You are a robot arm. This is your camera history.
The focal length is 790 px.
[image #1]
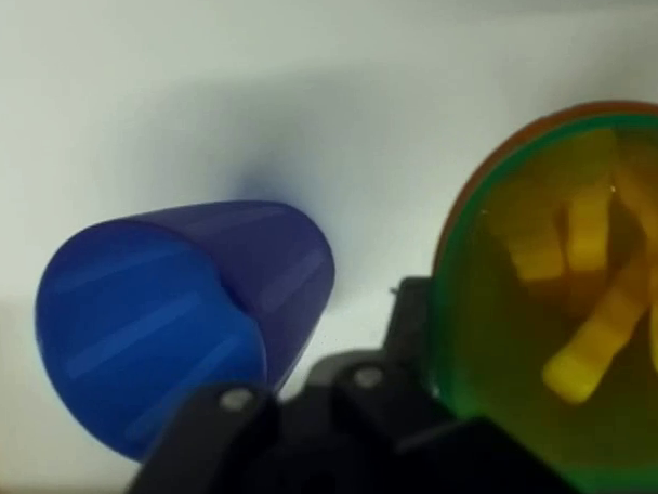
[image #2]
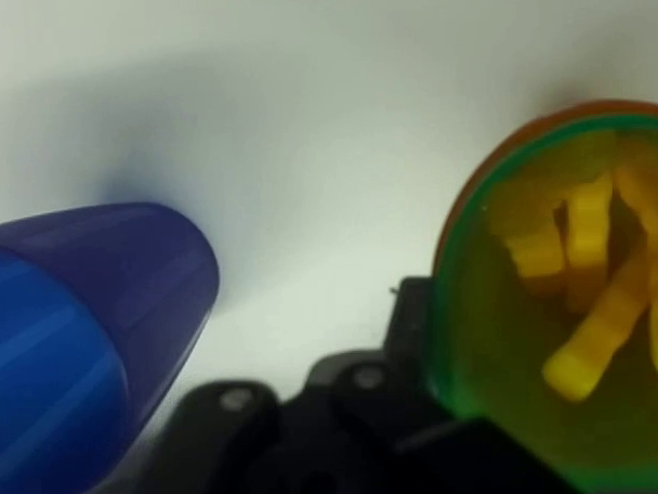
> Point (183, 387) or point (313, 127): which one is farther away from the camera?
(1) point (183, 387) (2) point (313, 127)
1
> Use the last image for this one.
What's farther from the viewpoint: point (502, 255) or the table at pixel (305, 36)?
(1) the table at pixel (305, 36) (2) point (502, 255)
1
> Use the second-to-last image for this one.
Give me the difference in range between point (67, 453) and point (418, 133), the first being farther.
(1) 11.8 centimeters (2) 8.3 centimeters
1
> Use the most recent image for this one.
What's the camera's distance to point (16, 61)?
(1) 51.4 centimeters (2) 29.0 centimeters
2
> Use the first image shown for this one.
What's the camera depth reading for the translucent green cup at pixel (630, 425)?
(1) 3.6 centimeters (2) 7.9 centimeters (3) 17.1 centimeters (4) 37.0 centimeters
3
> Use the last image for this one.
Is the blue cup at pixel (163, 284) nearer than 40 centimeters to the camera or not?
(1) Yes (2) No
1
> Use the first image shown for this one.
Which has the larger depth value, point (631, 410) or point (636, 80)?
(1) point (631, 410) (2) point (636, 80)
2
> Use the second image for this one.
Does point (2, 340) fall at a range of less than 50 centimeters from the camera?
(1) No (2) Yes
2
